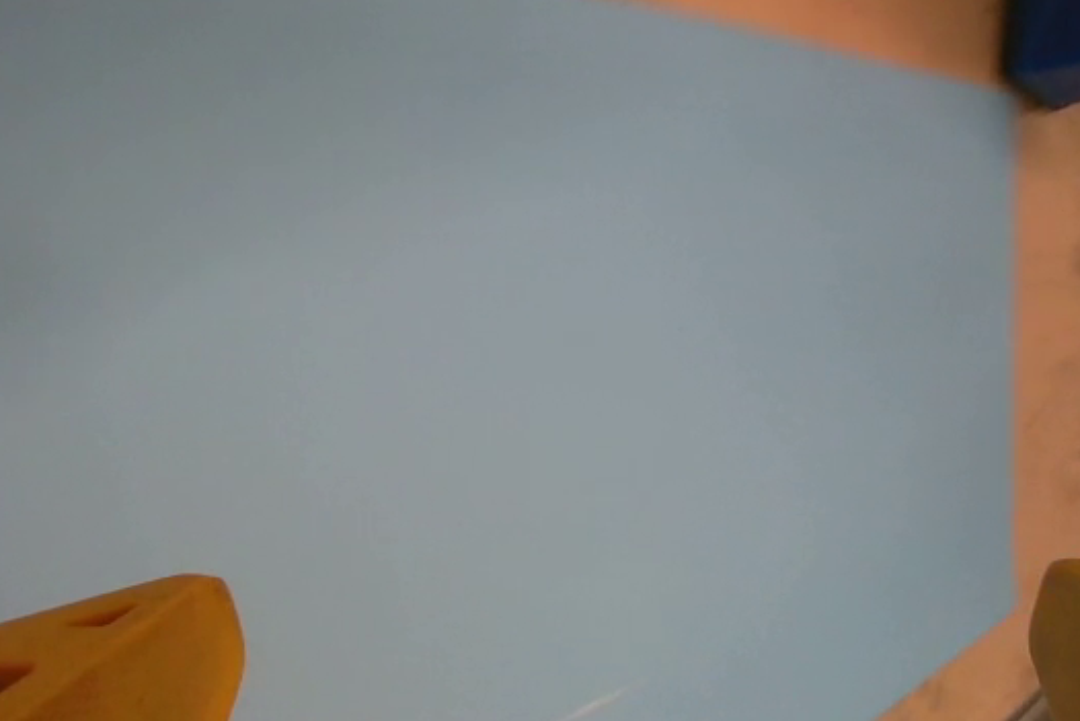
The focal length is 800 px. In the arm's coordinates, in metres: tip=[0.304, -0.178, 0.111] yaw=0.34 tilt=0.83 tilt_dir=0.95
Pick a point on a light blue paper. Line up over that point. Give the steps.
Light blue paper: at (549, 335)
Where the gripper would land: (302, 461)
Error right in the picture ≈ 0.065 m
Error up in the picture ≈ 0.026 m
Picture right, in the arm's axes = (cos(yaw), sin(yaw)) = (cos(0.34), sin(0.34)) = (0.943, 0.333)
Picture up, in the arm's axes = (-sin(yaw), cos(yaw)) = (-0.333, 0.943)
Move = error right · picture right + error up · picture up = 0.065 · (0.943, 0.333) + 0.026 · (-0.333, 0.943) = (0.053, 0.046) m
New position = tip + move = (0.304, -0.178) + (0.053, 0.046) = (0.357, -0.132) m
Distance to move = √(0.053² + 0.046²) = 0.070 m
Lined up already (within 0.02 m)? 0.070 ≥ 0.02, so no
